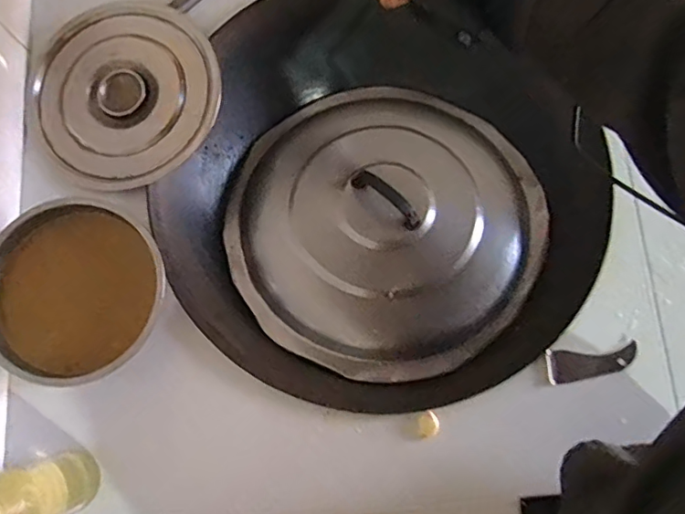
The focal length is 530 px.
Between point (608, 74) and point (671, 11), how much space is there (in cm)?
5.7

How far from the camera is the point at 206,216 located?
2.414 feet

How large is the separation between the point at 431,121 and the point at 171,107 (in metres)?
0.36

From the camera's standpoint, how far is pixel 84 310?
0.53 m

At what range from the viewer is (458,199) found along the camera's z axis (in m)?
0.72

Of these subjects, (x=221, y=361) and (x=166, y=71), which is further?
(x=166, y=71)

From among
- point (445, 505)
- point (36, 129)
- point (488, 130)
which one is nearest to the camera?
point (445, 505)

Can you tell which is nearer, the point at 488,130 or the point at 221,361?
the point at 221,361

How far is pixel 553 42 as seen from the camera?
409 mm

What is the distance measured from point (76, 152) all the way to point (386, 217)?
1.368ft

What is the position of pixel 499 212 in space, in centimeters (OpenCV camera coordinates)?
(21.4, -6.2, 72.9)

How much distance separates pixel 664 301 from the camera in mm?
663

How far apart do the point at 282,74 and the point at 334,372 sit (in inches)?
17.44

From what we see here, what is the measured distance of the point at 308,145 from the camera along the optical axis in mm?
783

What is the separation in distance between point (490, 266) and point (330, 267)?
0.21 m

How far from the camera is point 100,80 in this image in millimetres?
690

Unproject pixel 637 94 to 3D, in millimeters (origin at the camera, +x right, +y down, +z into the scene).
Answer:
(207, -114, 374)

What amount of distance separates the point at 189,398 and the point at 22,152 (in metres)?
0.39

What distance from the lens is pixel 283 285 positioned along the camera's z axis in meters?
0.69

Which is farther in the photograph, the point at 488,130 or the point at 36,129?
the point at 488,130

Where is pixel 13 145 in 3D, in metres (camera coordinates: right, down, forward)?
(-0.422, -0.143, 0.671)

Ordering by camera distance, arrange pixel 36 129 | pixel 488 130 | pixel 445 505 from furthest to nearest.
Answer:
pixel 488 130
pixel 36 129
pixel 445 505

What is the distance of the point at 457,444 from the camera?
2.027 ft
